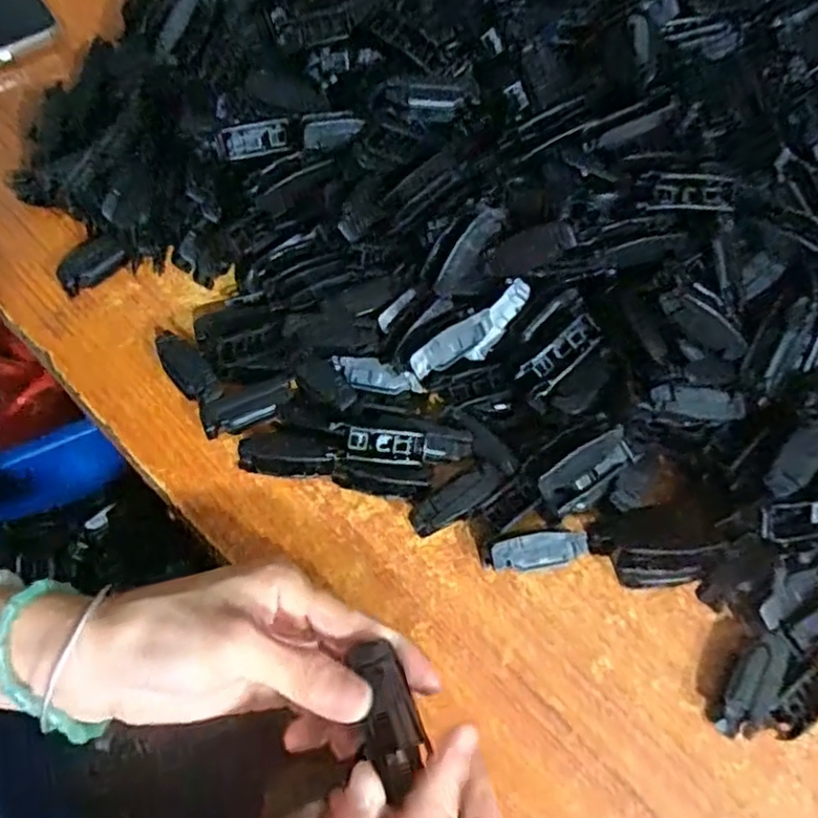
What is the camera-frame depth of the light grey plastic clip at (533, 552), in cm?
33.0
